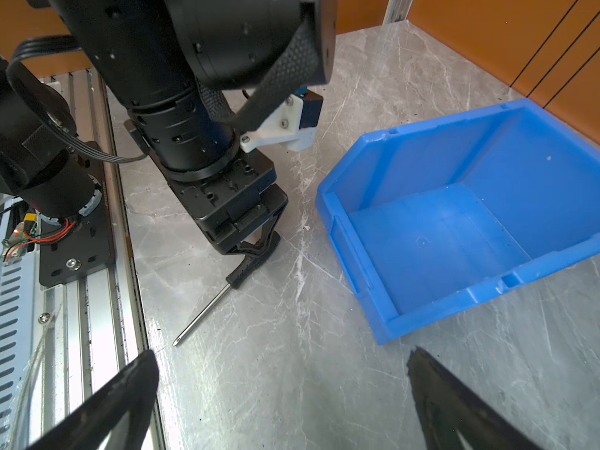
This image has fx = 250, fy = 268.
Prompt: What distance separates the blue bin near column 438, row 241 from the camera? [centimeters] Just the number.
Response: 31.6

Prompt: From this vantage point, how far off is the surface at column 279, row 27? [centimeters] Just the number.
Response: 9.2

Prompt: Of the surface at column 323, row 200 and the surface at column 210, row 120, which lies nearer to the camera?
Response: surface at column 210, row 120

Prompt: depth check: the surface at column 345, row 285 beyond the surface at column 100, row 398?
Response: Yep

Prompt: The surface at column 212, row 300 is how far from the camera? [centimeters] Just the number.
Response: 25.3

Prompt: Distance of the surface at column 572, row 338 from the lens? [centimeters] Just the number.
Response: 27.4

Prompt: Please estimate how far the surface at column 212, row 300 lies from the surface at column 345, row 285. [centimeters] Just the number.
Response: 14.0

